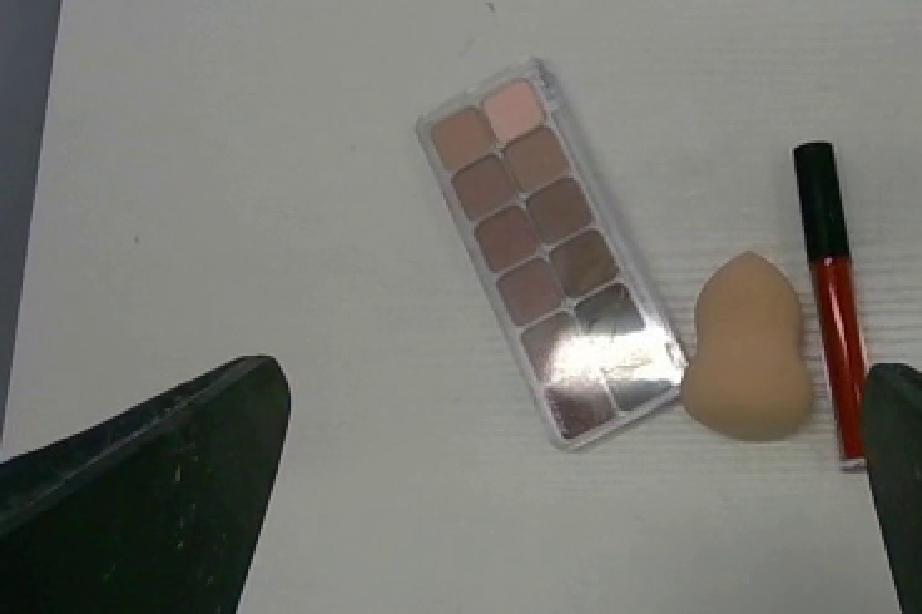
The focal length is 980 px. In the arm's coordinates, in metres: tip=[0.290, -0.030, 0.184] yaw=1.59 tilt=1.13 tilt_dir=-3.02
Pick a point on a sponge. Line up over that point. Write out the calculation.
Sponge: pixel (750, 354)
Where the gripper would land: (705, 444)
Offset right in the image ≈ 0.017 m
Offset up in the image ≈ 0.024 m
Image right, in the arm's axes = (cos(yaw), sin(yaw)) = (cos(1.59), sin(1.59)) = (-0.019, 1.000)
Image up, in the arm's axes = (-sin(yaw), cos(yaw)) = (-1.000, -0.019)
Move = offset right × image right + offset up × image up = 0.017 × (-0.019, 1.000) + 0.024 × (-1.000, -0.019) = (-0.024, 0.017) m
New position = tip + move = (0.290, -0.030) + (-0.024, 0.017) = (0.266, -0.013) m
Distance to move = √((-0.024)² + 0.017²) = 0.029 m
Lined up before moving (within 0.02 m)? 0.029 ≥ 0.02, so no
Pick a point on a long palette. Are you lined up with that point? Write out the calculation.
Long palette: pixel (549, 254)
Where the gripper would land: (705, 444)
Offset right in the image ≈ -0.051 m
Offset up in the image ≈ 0.064 m
Image right, in the arm's axes = (cos(yaw), sin(yaw)) = (cos(1.59), sin(1.59)) = (-0.019, 1.000)
Image up, in the arm's axes = (-sin(yaw), cos(yaw)) = (-1.000, -0.019)
Move = offset right × image right + offset up × image up = -0.051 × (-0.019, 1.000) + 0.064 × (-1.000, -0.019) = (-0.063, -0.052) m
New position = tip + move = (0.290, -0.030) + (-0.063, -0.052) = (0.227, -0.082) m
Distance to move = √((-0.063)² + (-0.052)²) = 0.082 m
Lined up (within 0.02 m)? 0.082 ≥ 0.02, so no
